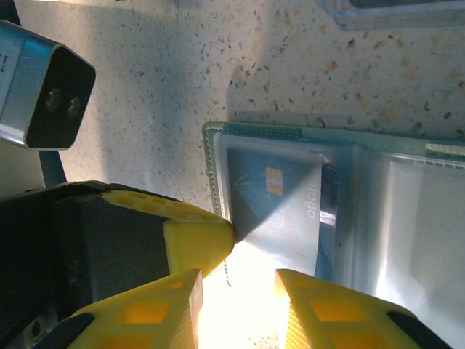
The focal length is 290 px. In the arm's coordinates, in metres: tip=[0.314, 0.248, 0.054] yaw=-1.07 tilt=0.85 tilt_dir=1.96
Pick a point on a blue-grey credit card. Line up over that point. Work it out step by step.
Blue-grey credit card: pixel (280, 190)
Spot straight below the gripper: (298, 244)
Error right in the image ~ -0.010 m
Error up in the image ~ 0.021 m
Image right, in the arm's axes = (cos(yaw), sin(yaw)) = (cos(-1.07), sin(-1.07)) = (0.480, -0.877)
Image up, in the arm's axes = (-sin(yaw), cos(yaw)) = (0.877, 0.480)
Move = error right * image right + error up * image up = -0.010 * (0.480, -0.877) + 0.021 * (0.877, 0.480) = (0.014, 0.019) m
New position = tip + move = (0.314, 0.248) + (0.014, 0.019) = (0.328, 0.267) m
Length of the move = sqrt(0.014**2 + 0.019**2) = 0.024 m
Lined up to begin with (within 0.02 m)? 0.024 >= 0.02, so no
